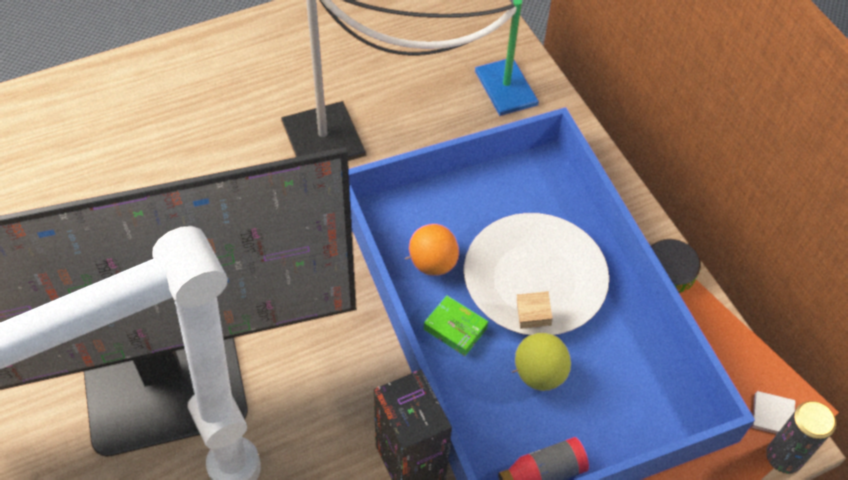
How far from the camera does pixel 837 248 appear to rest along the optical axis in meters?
1.693

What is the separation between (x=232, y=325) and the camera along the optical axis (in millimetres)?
1391

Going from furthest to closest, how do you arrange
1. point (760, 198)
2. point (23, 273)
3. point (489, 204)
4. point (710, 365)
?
point (760, 198) > point (489, 204) > point (710, 365) > point (23, 273)

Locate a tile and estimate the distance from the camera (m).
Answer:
[771,412], 1.485 m

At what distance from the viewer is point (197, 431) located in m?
1.447

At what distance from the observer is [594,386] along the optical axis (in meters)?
1.508

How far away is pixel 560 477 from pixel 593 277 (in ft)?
1.118

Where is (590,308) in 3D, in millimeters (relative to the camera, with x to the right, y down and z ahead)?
(252, 104, 1559)

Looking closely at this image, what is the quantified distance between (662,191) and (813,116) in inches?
21.71

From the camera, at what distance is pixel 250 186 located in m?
1.158

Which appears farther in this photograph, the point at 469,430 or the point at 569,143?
the point at 569,143

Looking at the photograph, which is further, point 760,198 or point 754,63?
point 760,198

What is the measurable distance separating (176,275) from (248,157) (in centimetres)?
77.3

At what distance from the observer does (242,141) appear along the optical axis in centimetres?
175.3

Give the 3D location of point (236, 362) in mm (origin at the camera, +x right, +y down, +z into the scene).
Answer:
(-275, 179, 1509)

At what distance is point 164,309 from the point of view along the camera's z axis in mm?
1314

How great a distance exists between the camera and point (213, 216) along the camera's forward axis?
3.886ft

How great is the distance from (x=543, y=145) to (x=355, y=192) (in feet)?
1.111
